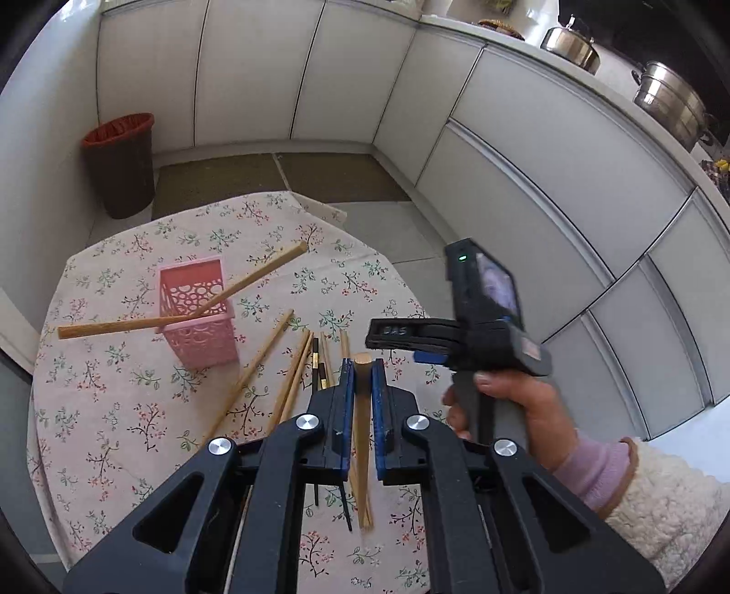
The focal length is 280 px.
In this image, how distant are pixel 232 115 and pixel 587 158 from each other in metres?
1.156

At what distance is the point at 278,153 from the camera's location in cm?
107.7

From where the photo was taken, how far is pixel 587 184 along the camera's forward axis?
18.74 inches

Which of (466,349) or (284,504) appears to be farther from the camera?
(466,349)

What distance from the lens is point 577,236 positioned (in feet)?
1.779

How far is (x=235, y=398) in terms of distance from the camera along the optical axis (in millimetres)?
274

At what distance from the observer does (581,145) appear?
0.455 m

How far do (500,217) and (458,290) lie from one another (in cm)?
67.3

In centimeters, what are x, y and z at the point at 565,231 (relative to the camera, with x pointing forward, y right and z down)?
(57.0, 50.9, -17.0)

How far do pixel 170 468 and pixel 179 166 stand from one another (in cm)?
111.4

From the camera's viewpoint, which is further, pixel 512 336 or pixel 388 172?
pixel 388 172

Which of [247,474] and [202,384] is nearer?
[247,474]

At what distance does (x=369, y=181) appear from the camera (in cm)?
113.7

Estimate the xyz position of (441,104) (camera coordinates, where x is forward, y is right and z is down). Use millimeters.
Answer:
(800, 272, -687)

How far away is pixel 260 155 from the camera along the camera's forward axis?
103.4cm

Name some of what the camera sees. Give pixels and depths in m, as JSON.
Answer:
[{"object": "floral tablecloth", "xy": [137, 411], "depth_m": 0.219}, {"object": "pink holder", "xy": [201, 342], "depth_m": 0.239}]

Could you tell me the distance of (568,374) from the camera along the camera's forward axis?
0.616 metres

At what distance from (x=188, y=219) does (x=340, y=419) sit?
44.2 cm
